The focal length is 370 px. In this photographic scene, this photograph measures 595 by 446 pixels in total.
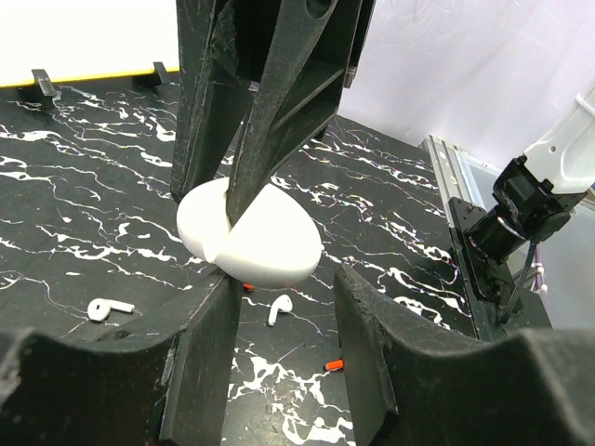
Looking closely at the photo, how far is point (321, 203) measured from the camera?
1.553ft

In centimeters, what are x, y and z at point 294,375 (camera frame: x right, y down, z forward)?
(0.3, 12.7, 30.6)

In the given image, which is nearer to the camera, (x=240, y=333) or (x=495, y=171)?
(x=240, y=333)

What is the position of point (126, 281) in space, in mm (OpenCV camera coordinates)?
(-140, 47, 309)

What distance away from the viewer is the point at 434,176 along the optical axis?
0.639 m

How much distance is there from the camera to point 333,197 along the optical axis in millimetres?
490

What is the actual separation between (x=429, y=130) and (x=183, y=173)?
685 mm

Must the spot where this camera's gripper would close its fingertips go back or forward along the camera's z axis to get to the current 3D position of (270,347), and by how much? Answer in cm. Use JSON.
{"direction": "forward", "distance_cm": 16.6}

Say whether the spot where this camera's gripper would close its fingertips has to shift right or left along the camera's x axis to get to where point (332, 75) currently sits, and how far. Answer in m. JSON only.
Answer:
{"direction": "right", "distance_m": 0.019}

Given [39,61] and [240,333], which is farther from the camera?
[39,61]

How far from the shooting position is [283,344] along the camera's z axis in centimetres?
32.1

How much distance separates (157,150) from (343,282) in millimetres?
374

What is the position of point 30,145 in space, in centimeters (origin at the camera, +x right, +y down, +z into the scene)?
(-26.6, -8.2, 36.7)

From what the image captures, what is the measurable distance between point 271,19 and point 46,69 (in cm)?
37.3

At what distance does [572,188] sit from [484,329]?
0.186 metres

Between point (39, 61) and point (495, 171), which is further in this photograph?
point (495, 171)

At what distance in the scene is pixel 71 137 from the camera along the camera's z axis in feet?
1.293

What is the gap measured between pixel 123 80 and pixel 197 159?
1.470 ft

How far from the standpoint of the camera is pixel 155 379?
6.2 centimetres

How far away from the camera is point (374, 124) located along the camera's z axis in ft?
2.347

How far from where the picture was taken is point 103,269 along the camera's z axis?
1.011ft

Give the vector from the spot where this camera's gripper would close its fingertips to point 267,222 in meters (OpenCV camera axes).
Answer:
(-0.006, -0.020, -0.021)

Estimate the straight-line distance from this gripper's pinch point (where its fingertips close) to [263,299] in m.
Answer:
0.204

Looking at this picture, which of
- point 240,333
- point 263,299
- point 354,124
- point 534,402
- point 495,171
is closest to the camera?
point 534,402

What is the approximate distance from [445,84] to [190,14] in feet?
2.105

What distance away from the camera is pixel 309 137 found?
16.3cm

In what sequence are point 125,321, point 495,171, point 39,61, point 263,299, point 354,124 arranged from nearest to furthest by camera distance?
point 125,321 → point 263,299 → point 39,61 → point 354,124 → point 495,171
